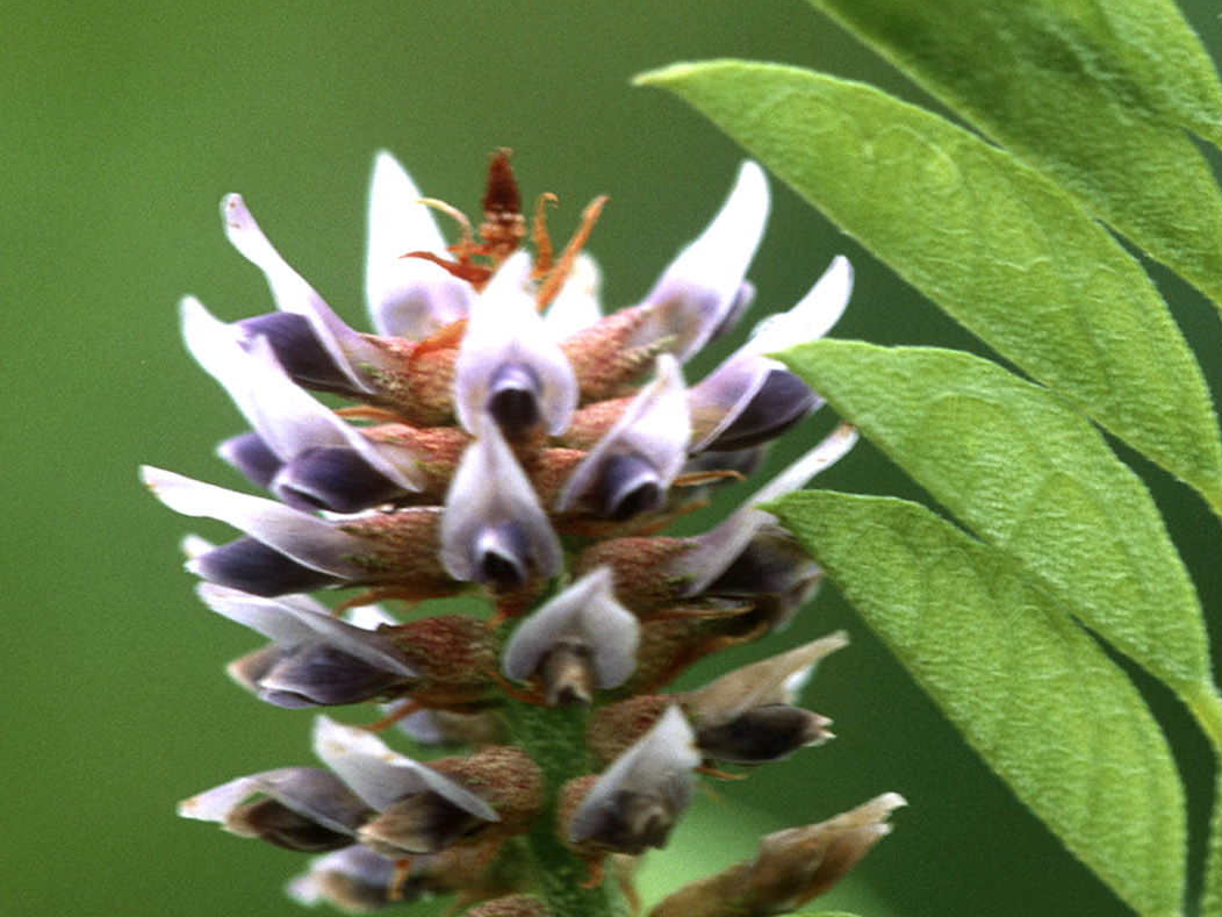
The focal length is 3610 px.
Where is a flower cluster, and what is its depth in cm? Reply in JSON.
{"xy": [563, 592], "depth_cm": 15.5}
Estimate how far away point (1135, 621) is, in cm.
15.5
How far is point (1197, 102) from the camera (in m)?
0.148
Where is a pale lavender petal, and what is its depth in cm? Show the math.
Position in the image: (279, 398)
Edges: (181, 323), (414, 491)
Apparent size = √((414 - 181)² + (491 - 323)²) = 287 px
Physical size ≈ 1.2 cm
Distance from the camera = focal length × physical size / apparent size = 3610 × 1.2 / 287 = 15.1 cm
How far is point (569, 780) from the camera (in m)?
0.158
